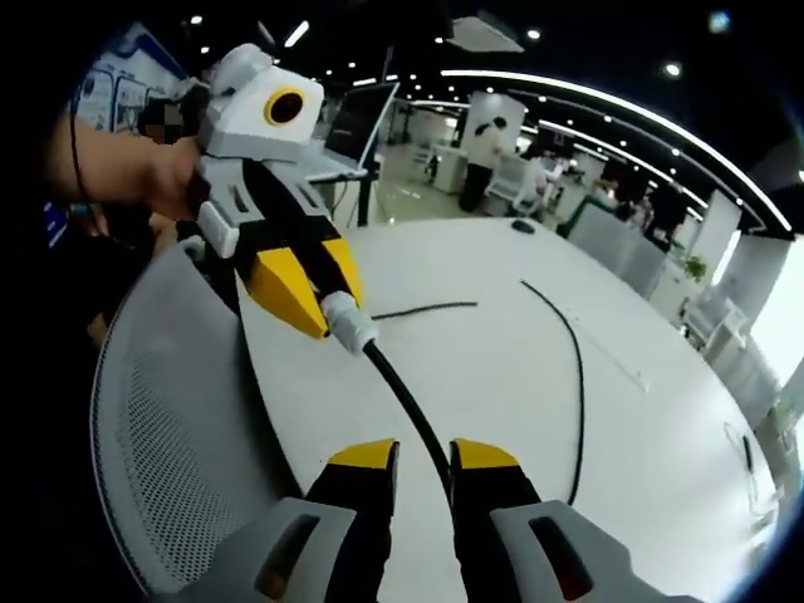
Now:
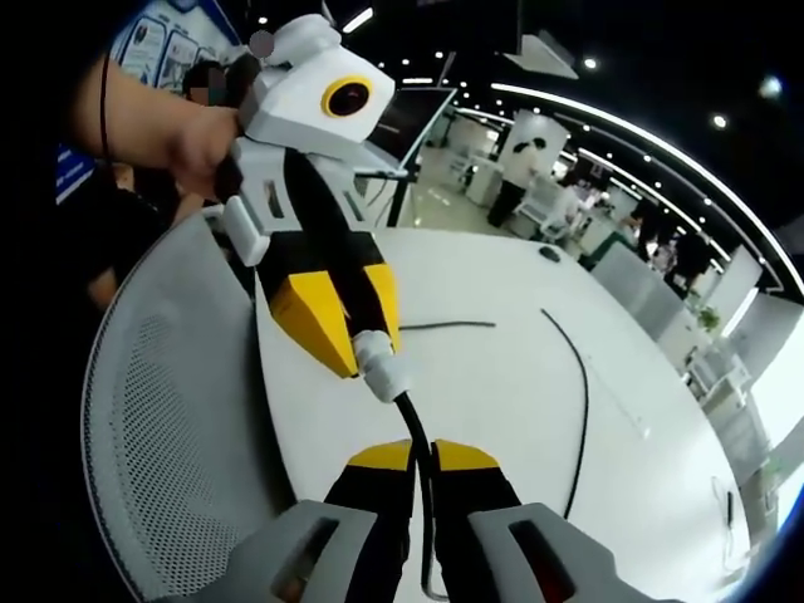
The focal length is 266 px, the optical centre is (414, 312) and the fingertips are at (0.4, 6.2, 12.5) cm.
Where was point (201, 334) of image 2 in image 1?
[194, 353]
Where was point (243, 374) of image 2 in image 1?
[237, 386]
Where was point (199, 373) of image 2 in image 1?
[196, 389]
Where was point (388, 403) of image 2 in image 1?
[359, 355]
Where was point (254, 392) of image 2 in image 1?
[251, 401]
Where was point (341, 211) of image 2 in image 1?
[295, 200]
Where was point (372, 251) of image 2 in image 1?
[328, 229]
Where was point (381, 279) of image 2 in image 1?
[339, 250]
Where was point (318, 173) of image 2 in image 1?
[272, 174]
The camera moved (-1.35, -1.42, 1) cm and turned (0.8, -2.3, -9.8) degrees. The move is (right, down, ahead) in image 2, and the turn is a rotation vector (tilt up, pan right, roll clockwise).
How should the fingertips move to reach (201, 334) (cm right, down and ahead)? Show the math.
Match in image 1: (194, 353)
Lens distortion: too large to triangulate
Depth ≈ 21.5 cm
Right of the camera ≈ -22.6 cm
Down from the camera ≈ 2.4 cm
Offset = (right, down, depth) − fingertips = (-22.6, 2.4, 21.5) − (0.4, 6.2, 12.5) = (-23.0, -3.8, 9.0) cm
Would closing now pinch that exact spot? no
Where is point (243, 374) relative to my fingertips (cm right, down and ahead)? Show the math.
Match in image 1: (237, 386)
Lens distortion: too large to triangulate
Depth ≈ 26.5 cm
Right of the camera ≈ -20.5 cm
Down from the camera ≈ 7.5 cm
Offset = (right, down, depth) − fingertips = (-20.5, 7.5, 26.5) − (0.4, 6.2, 12.5) = (-20.9, 1.3, 14.0) cm
Would closing now pinch that exact spot? no
